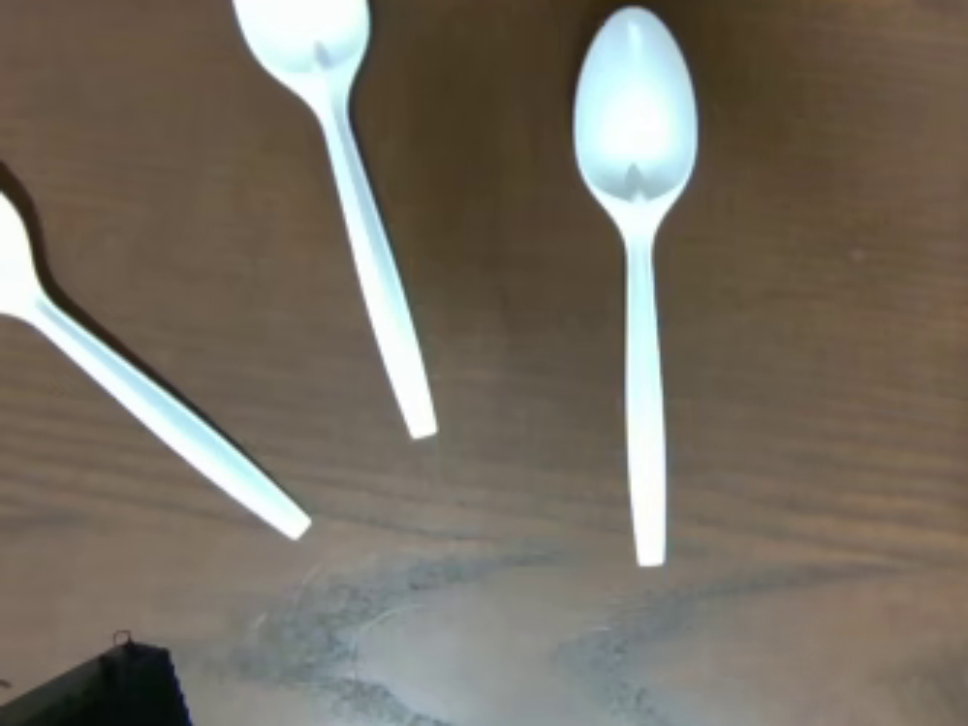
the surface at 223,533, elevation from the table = 0 millimeters
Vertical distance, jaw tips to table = 200 millimeters
